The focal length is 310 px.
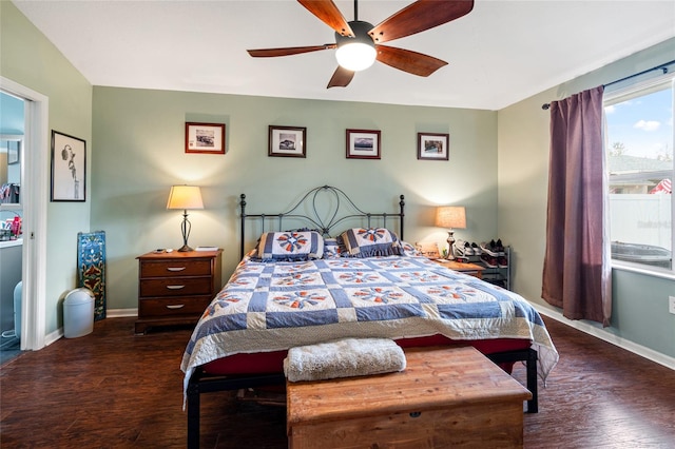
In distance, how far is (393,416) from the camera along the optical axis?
1214 mm

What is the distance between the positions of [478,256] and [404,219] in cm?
106

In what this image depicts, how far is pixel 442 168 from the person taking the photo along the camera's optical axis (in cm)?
397

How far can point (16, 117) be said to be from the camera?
3.33 meters

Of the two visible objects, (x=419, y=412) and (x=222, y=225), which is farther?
(x=222, y=225)

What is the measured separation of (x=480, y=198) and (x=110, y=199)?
4408 millimetres

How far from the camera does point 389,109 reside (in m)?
3.83

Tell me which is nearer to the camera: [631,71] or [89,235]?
[631,71]

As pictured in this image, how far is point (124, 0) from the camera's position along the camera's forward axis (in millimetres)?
2076

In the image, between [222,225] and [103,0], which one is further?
[222,225]

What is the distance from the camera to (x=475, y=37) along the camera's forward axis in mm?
2455

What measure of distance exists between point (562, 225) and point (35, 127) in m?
4.83

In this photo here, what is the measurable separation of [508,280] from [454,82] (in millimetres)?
2467

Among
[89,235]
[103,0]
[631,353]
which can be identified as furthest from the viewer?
[89,235]

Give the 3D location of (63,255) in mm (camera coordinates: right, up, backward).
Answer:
(-2567, -292, -2896)

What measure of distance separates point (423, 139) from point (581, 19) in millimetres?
1861

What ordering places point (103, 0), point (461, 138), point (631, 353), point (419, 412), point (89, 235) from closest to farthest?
point (419, 412), point (103, 0), point (631, 353), point (89, 235), point (461, 138)

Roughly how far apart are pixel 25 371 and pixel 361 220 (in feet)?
10.5

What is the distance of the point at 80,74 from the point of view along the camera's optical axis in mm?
3062

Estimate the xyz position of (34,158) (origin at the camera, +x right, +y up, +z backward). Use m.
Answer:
(-2.52, 0.55, -2.57)

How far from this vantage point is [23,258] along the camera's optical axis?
253 centimetres

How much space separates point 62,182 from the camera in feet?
9.40

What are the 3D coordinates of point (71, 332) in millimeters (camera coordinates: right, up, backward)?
(-2415, -980, -2801)
